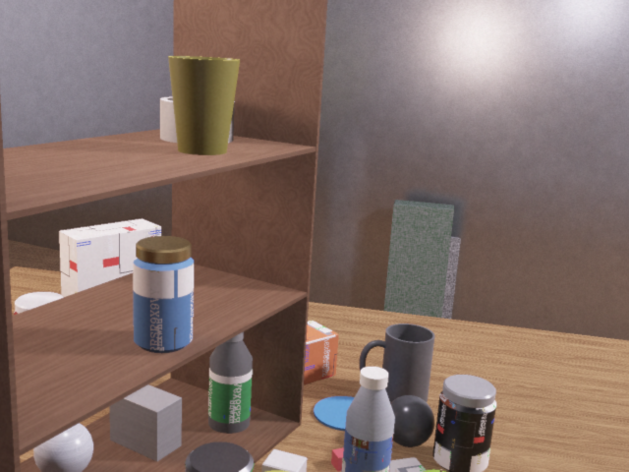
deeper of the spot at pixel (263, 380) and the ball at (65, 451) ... spot at pixel (263, 380)
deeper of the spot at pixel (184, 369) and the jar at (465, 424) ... spot at pixel (184, 369)
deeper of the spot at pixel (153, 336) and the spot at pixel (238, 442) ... spot at pixel (238, 442)
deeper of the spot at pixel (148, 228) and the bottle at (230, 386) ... spot at pixel (148, 228)
